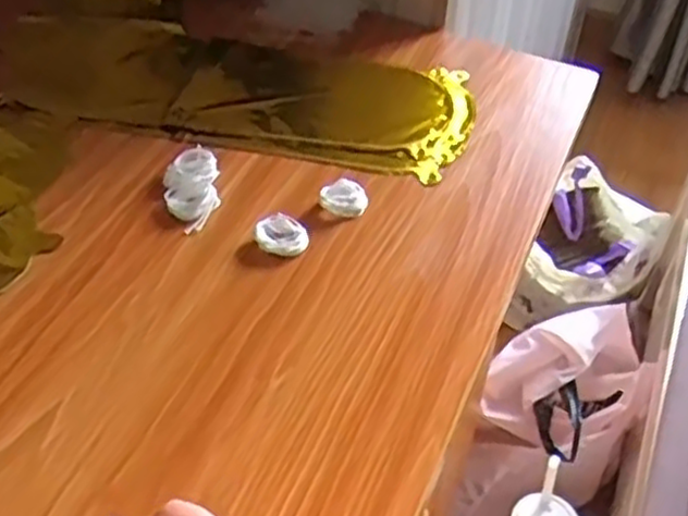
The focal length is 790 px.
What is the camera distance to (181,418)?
429 mm

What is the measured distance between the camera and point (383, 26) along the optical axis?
2.288 feet

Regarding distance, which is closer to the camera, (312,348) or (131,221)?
(312,348)

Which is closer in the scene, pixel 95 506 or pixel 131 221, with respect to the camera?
pixel 95 506

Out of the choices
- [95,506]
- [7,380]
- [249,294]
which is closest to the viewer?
[95,506]

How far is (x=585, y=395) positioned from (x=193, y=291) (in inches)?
32.38

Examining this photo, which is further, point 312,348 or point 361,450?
point 312,348

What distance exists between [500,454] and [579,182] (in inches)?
20.93

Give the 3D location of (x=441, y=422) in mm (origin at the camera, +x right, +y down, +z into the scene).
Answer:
(52, 89, 425)

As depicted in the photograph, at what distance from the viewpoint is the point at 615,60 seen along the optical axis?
1974mm

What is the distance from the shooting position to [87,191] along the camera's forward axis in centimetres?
54.5

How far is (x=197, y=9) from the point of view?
74.9 centimetres

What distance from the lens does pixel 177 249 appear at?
1.674 ft

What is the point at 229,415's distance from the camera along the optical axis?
43.1cm

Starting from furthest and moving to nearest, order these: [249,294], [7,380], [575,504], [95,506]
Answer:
[575,504] → [249,294] → [7,380] → [95,506]

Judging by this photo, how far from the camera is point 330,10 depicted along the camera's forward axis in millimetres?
713

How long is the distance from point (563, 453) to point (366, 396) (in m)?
0.707

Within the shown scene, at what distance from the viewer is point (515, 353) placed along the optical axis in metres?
1.126

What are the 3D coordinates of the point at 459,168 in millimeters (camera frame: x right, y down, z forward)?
(83, -64, 563)

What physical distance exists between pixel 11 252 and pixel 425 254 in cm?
26.0

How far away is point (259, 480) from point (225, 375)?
69 mm

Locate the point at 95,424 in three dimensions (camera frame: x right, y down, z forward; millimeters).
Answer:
(-130, 87, 423)

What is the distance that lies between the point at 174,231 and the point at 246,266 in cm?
5.7
